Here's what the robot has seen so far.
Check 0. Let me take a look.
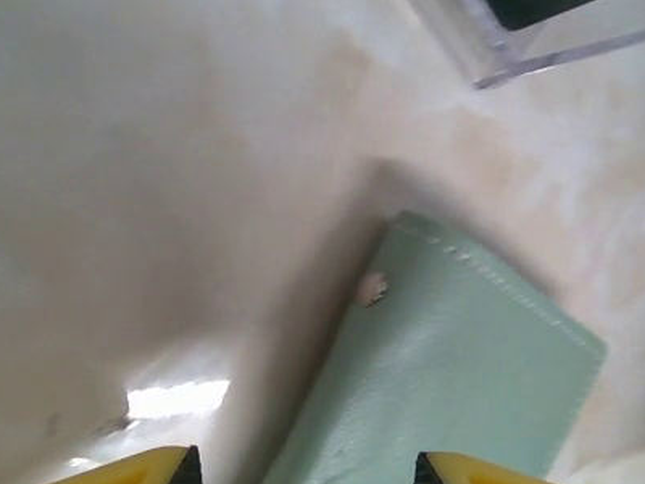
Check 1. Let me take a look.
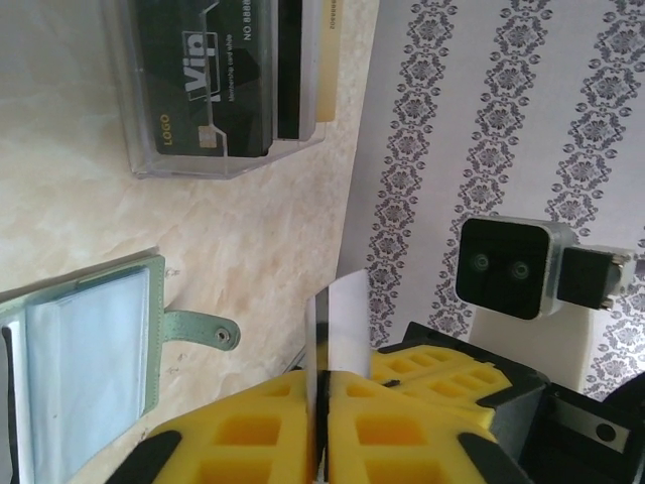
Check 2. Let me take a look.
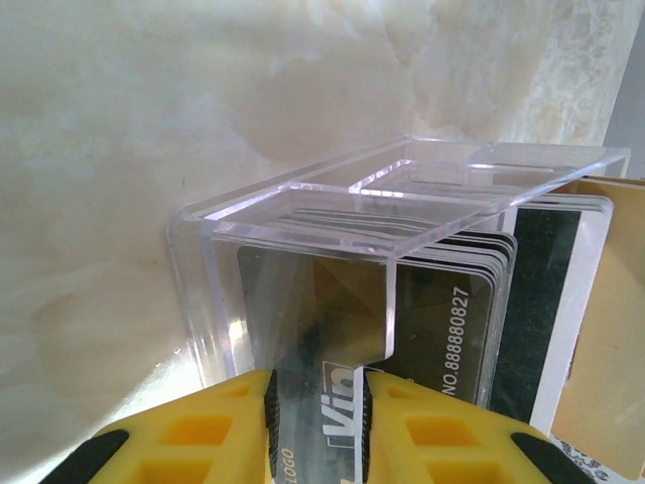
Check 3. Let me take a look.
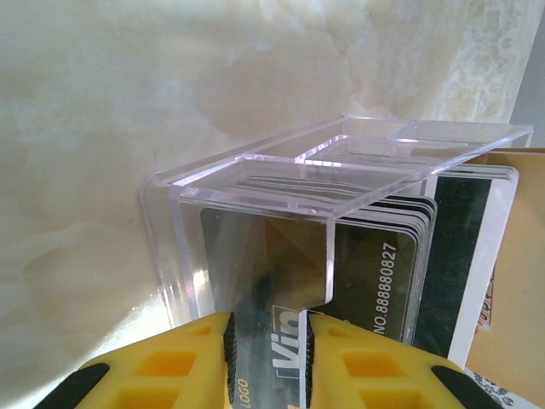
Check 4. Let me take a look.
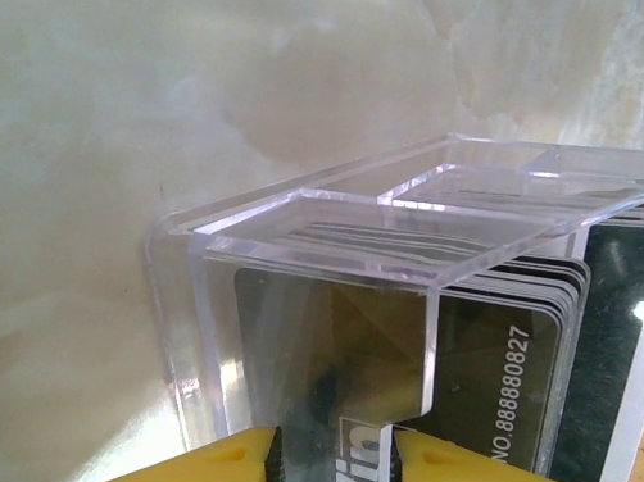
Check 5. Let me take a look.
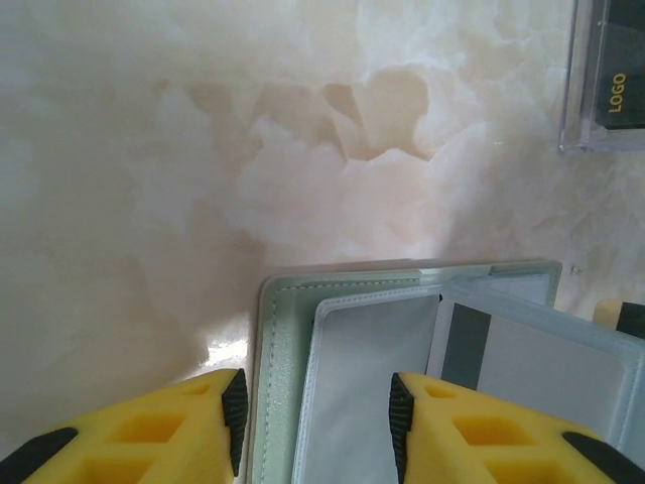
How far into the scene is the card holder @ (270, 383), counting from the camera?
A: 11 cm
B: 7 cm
A
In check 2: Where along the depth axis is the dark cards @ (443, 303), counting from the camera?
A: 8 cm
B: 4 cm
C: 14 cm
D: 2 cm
A
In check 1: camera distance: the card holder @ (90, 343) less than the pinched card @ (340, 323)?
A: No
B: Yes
A
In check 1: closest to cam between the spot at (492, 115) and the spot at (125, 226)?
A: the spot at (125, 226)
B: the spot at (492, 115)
A
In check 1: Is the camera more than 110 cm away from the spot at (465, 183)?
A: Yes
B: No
B
